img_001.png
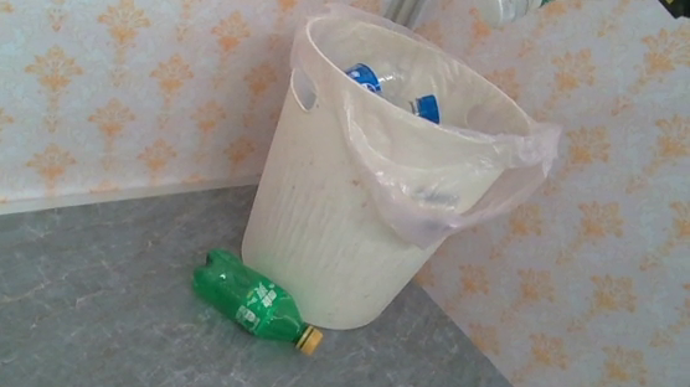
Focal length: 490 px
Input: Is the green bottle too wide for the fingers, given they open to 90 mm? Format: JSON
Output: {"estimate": false}
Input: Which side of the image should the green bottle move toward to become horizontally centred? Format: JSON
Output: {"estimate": "right"}
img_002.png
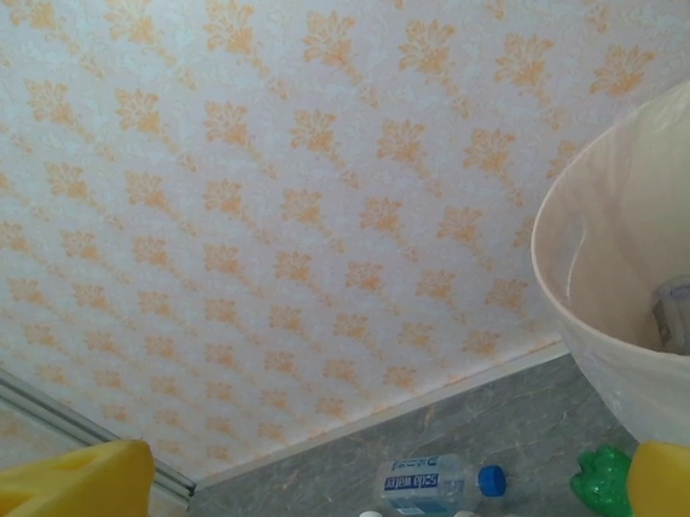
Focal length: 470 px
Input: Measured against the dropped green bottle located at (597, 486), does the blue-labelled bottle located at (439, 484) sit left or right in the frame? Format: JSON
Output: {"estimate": "left"}
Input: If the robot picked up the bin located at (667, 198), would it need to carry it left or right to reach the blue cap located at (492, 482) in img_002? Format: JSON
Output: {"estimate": "left"}
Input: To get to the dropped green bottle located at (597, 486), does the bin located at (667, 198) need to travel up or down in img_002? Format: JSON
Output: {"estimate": "down"}
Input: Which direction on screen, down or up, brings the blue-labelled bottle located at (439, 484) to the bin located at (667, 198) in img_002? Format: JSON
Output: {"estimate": "up"}
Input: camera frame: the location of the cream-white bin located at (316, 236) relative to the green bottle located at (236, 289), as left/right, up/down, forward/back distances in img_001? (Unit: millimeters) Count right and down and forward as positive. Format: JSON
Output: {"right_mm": 87, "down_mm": -58, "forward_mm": -15}
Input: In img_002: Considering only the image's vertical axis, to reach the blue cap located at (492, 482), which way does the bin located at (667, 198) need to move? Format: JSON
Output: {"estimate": "down"}
